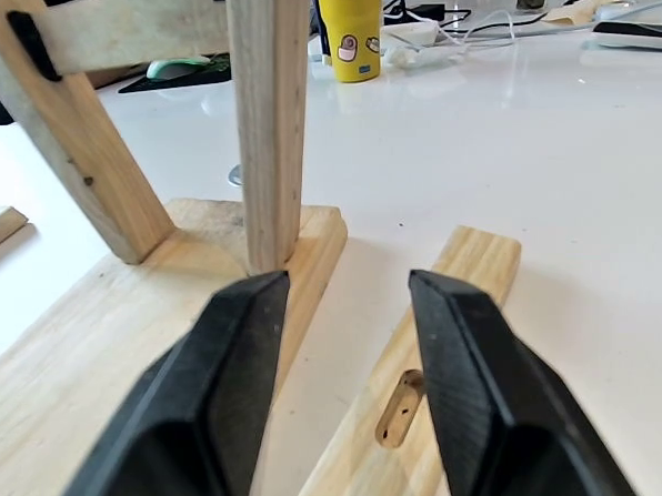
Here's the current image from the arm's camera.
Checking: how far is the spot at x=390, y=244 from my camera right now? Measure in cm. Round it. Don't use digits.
twenty-one centimetres
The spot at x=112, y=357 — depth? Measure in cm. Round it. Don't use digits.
fifteen centimetres
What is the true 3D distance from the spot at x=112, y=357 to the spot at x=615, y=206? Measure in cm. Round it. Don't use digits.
twenty-nine centimetres
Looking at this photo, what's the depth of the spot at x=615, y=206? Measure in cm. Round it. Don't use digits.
twenty-one centimetres
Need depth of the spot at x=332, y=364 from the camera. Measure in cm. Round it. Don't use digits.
sixteen centimetres
